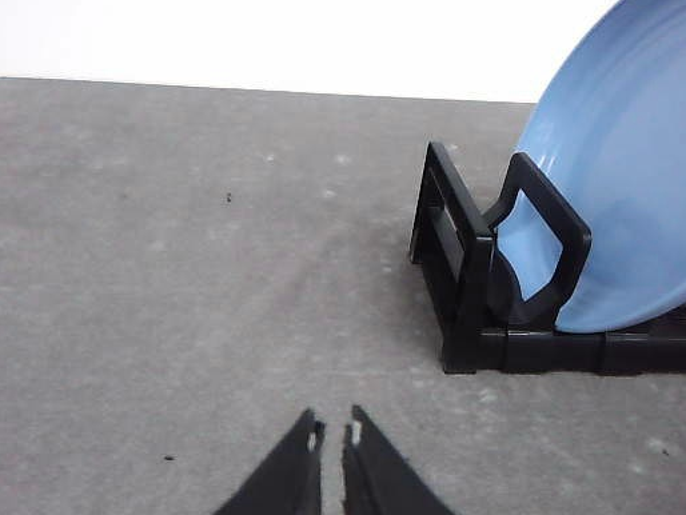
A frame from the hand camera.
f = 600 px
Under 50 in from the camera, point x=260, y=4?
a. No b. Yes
b
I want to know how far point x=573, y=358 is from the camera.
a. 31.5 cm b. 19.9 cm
a
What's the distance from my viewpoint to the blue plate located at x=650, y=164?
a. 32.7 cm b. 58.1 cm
a
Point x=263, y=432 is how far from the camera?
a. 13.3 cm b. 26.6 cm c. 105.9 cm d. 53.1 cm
b
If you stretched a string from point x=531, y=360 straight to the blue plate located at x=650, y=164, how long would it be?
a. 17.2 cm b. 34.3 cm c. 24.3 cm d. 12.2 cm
d
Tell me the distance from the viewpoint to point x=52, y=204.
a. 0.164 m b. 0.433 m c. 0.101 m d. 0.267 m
b
